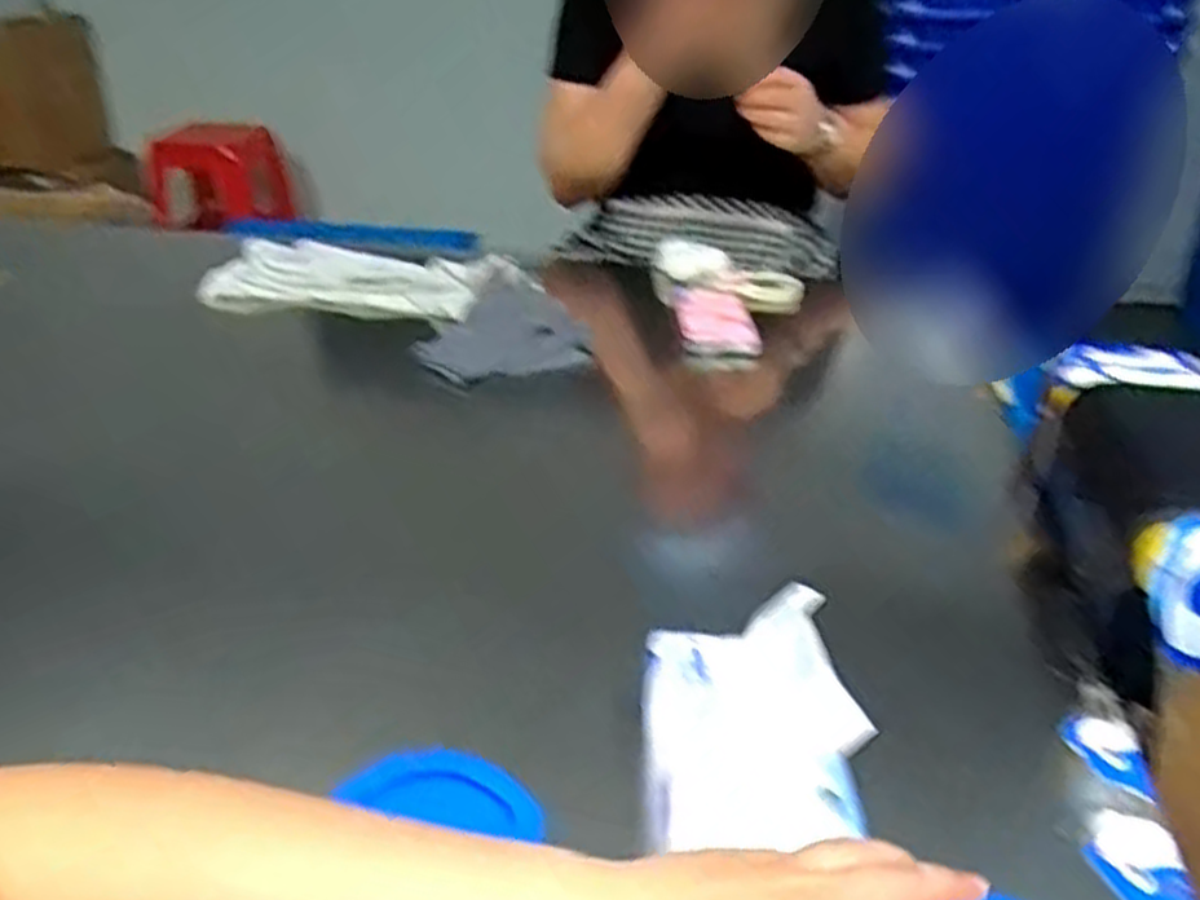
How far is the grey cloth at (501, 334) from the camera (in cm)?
103.4
